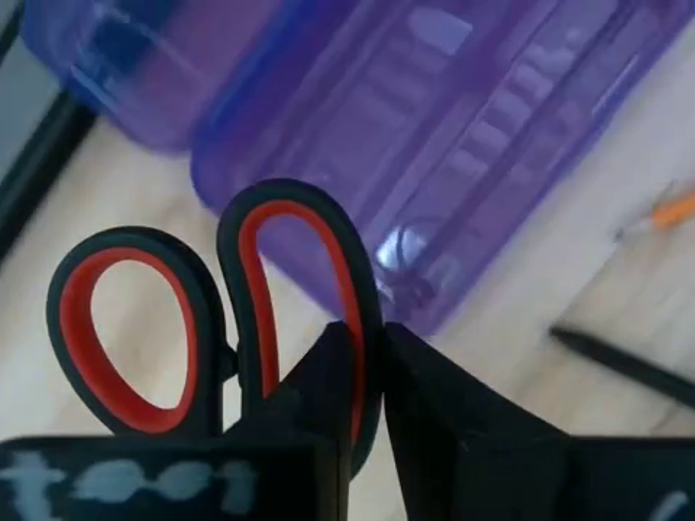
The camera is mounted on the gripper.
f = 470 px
- Which is the far one, pixel column 26, row 86 or pixel column 319, row 478?
[A] pixel column 26, row 86
[B] pixel column 319, row 478
- A
- Nearer to camera: the scissors @ column 206, row 332, or pixel column 77, row 188?
[A] the scissors @ column 206, row 332
[B] pixel column 77, row 188
- A
- I need to know if pixel column 126, row 73 is closer than 10 cm to the camera.
[A] Yes
[B] No
- B
